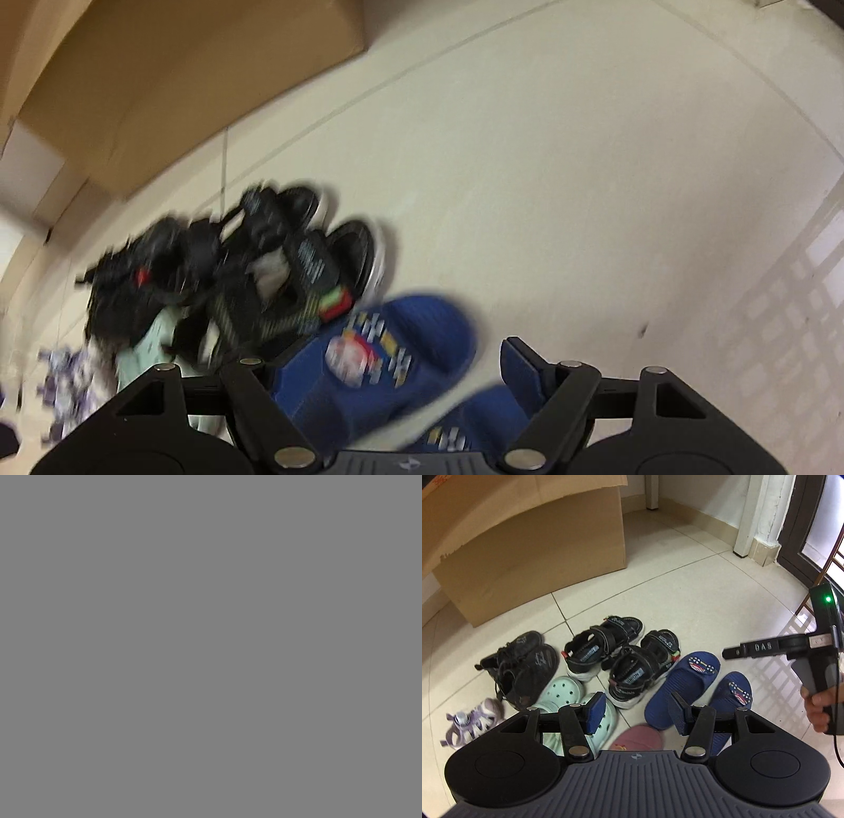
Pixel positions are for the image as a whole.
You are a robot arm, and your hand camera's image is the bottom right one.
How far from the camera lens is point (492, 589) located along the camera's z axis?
0.454m

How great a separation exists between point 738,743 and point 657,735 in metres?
0.290

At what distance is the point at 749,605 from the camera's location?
526 mm

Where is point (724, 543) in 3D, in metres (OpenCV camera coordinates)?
(0.390, -0.471, 0.737)

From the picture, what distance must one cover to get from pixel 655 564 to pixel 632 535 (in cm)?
24.7

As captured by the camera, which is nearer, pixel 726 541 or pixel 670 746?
pixel 670 746

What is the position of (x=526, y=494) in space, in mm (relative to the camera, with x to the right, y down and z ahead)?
(-217, -299, 251)

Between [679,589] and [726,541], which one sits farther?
[726,541]

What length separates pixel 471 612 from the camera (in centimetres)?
46.2

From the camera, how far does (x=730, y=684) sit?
35.4cm

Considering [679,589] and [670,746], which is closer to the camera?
[670,746]

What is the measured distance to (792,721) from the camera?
33.9 cm

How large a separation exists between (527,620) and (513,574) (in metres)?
0.146

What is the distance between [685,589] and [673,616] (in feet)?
0.381

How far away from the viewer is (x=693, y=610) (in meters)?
0.516

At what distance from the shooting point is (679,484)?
2.391 ft

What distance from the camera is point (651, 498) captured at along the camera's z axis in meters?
0.885
